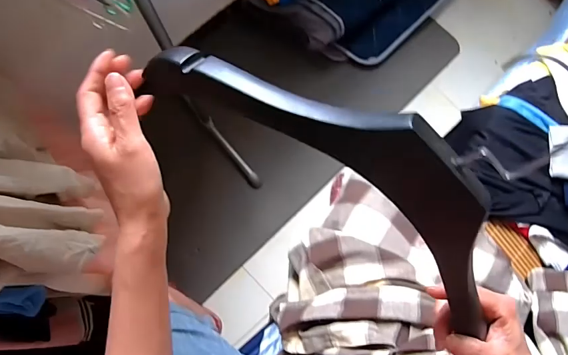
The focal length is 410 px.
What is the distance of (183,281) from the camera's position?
3.319 feet

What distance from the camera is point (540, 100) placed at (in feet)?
2.068

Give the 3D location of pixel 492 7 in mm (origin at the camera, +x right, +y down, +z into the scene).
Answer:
(724, -609, 1213)

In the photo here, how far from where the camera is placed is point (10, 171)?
437 millimetres

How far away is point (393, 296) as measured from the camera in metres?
0.496

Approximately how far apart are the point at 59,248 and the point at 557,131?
79.1 cm

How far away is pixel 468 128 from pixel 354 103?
0.588 m

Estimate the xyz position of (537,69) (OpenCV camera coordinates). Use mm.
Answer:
(484, -219, 660)

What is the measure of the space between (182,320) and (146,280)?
32.9 cm

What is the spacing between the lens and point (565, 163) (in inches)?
22.45

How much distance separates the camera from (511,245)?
1.914 feet

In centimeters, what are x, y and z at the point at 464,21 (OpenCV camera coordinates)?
(60.7, -53.8, 122.2)

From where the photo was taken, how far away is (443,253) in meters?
0.247

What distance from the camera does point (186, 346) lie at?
21.22 inches

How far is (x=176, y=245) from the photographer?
1.029m
